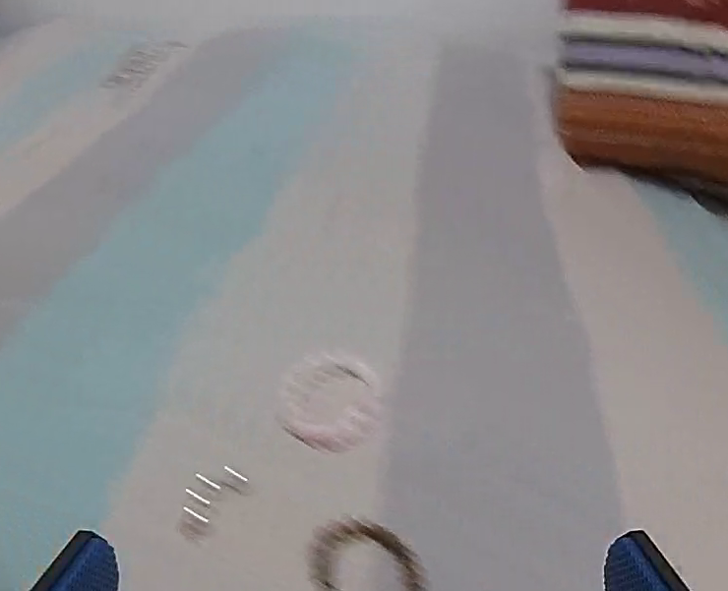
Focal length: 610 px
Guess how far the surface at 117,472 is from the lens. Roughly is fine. Roughly 32 cm.
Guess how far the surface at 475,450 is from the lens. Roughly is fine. Roughly 36 cm.
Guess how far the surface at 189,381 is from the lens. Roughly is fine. Roughly 39 cm.
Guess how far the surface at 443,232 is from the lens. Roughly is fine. Roughly 60 cm.
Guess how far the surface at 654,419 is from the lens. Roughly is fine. Roughly 39 cm.
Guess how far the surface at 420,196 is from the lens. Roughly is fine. Roughly 67 cm.
